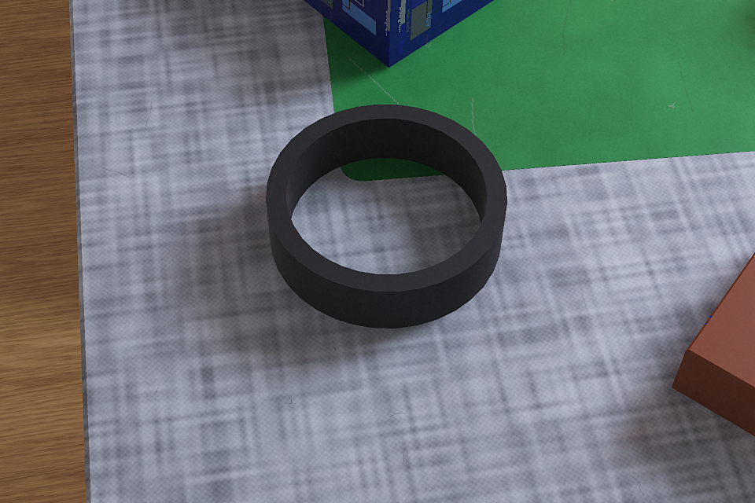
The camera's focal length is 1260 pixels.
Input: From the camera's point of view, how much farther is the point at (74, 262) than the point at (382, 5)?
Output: approx. 1104 mm
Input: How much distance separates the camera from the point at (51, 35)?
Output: approx. 1874 mm
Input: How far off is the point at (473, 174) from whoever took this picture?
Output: approx. 493 mm
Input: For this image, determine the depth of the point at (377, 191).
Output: approx. 508 mm
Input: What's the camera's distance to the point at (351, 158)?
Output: approx. 514 mm
